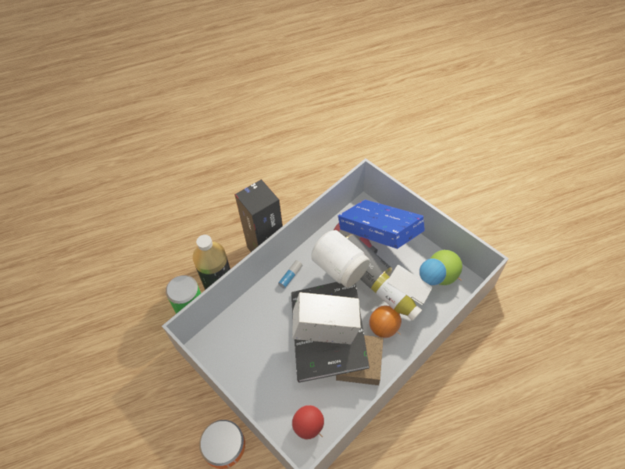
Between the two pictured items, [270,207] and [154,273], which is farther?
[154,273]

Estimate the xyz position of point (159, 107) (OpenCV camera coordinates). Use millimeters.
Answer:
(-441, -367, 1617)

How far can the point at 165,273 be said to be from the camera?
51.63 inches

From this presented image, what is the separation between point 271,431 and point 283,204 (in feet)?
1.830

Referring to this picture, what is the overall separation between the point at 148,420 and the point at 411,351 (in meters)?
0.555

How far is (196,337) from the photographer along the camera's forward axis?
121.7cm

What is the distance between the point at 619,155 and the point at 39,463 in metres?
1.531

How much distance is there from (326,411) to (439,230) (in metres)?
0.476

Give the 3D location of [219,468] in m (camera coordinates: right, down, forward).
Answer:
(-0.177, 0.444, 1.064)

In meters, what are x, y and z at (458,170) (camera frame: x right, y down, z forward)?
(0.379, -0.168, 1.456)

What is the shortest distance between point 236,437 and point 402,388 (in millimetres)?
346

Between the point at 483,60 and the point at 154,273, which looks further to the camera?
the point at 483,60

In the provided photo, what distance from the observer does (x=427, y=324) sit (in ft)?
3.994

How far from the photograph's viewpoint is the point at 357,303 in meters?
1.111

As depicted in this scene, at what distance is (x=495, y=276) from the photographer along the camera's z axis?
3.875 feet

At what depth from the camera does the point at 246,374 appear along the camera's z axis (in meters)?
1.168

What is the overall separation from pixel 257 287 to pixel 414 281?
356 mm

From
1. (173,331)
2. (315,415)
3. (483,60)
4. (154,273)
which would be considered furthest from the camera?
(483,60)

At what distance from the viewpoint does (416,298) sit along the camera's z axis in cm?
115.2

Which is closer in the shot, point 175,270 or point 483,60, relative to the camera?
point 175,270

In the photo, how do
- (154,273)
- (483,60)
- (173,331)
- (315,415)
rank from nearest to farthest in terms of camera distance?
(315,415) < (173,331) < (154,273) < (483,60)

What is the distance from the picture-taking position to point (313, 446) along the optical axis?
42.66 inches

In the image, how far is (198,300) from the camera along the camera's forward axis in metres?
1.139
